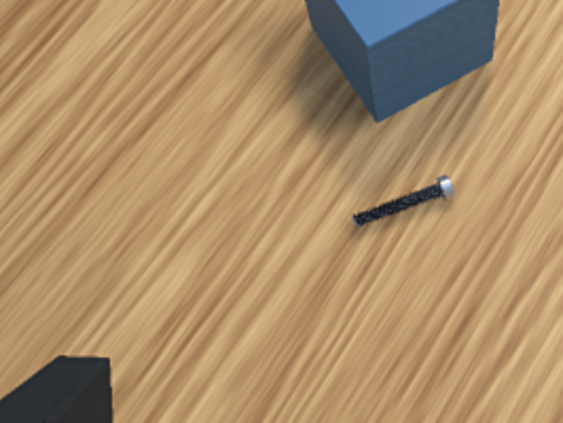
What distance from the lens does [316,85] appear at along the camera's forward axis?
27.3cm

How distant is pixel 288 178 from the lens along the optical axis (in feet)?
0.859

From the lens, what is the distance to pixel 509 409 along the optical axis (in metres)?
0.223

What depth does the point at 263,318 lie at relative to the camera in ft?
0.808

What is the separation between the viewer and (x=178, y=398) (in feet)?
0.794

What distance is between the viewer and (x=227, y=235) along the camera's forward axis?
10.17 inches

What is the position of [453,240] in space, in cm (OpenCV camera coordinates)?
(5.3, 0.9, 24.4)

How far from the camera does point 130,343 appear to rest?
25.1cm

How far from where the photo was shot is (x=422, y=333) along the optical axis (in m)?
0.236
